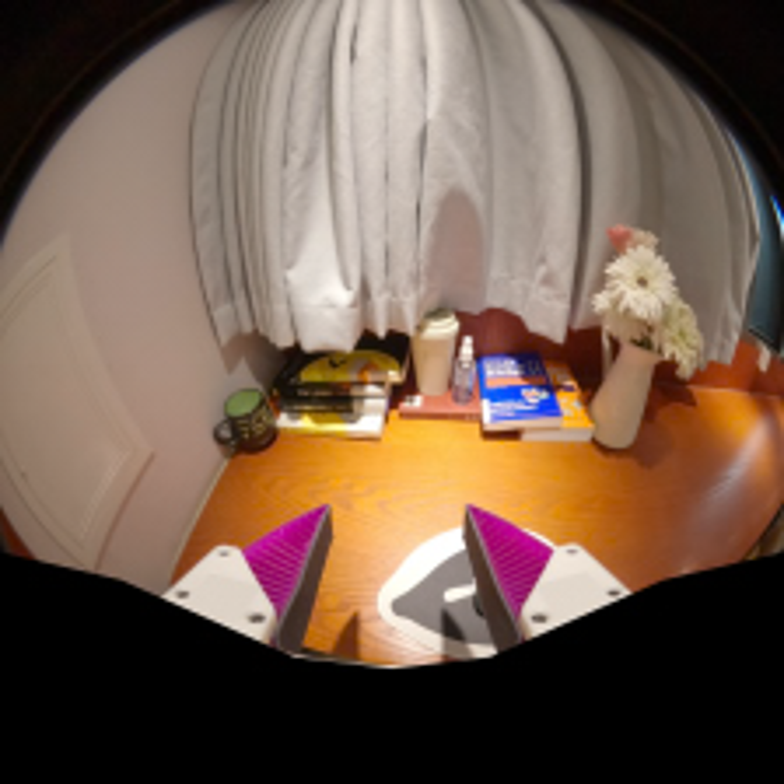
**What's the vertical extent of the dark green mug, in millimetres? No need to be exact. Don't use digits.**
One hundred one millimetres

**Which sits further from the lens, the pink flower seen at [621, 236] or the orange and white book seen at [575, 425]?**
The orange and white book

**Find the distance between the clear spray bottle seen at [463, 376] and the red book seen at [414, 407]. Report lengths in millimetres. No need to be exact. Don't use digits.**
One hundred fourteen millimetres

